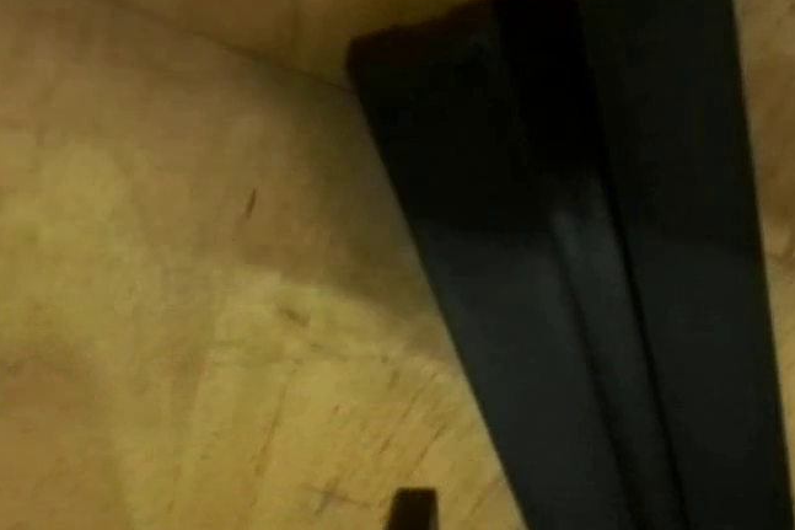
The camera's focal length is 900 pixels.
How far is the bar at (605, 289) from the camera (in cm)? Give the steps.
Physical span ≈ 6.3 cm
Edge pixels: (449, 334), (761, 245)
Span in pixels = √((761 − 449)² + (334 − 245)²) = 324 px
Distance = focal length × physical span ÷ span in pixels = 900 × 6.3 ÷ 324 = 17.5 cm
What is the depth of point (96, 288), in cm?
18.2
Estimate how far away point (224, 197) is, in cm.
17.3
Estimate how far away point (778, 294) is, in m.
0.200
